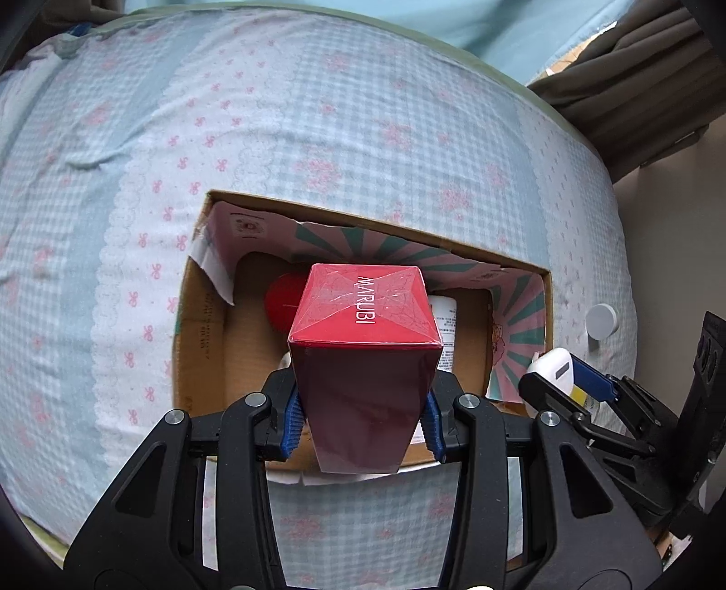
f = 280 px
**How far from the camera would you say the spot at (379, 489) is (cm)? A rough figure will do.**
around 25 cm

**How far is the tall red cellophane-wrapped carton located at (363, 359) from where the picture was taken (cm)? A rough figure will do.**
around 8 cm

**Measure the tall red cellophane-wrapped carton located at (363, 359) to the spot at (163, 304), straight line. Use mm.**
around 250 mm

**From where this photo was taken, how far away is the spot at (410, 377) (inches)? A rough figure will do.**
around 3 in

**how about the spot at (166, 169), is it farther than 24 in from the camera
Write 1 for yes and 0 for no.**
0

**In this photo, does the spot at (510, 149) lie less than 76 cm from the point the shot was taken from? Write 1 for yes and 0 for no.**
1

